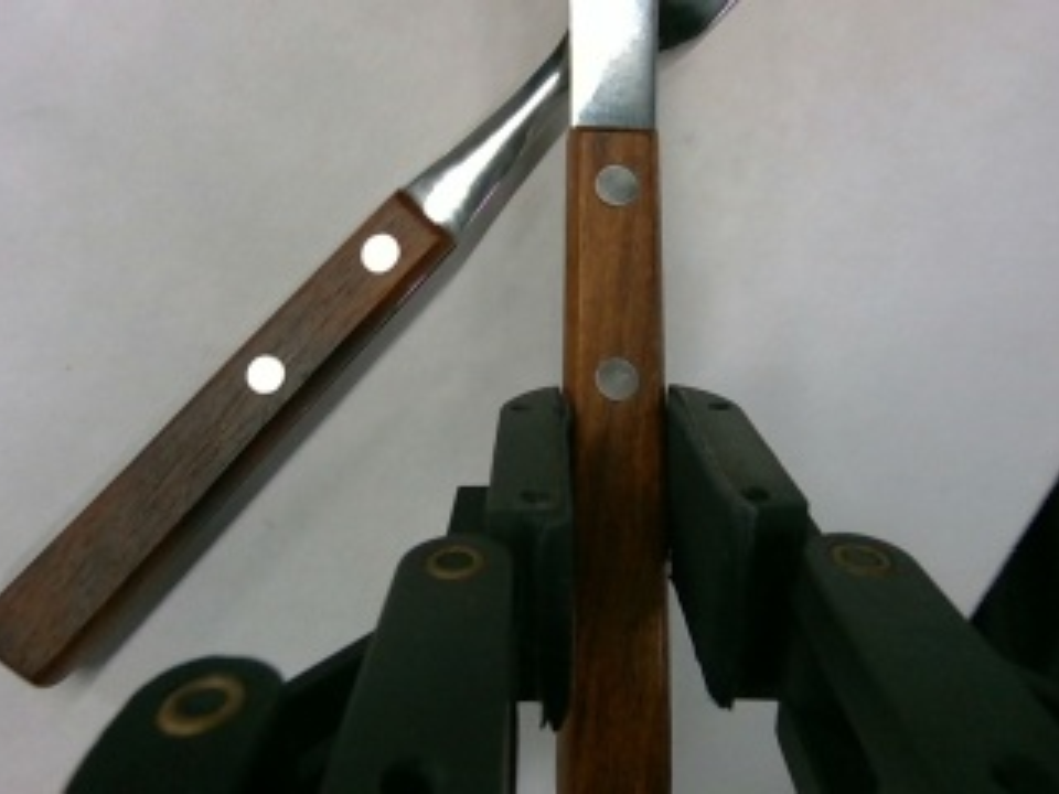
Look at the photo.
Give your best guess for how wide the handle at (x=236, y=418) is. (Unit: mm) Maybe 14 millimetres.
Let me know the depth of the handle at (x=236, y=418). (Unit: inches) I'd say 4.6 inches.
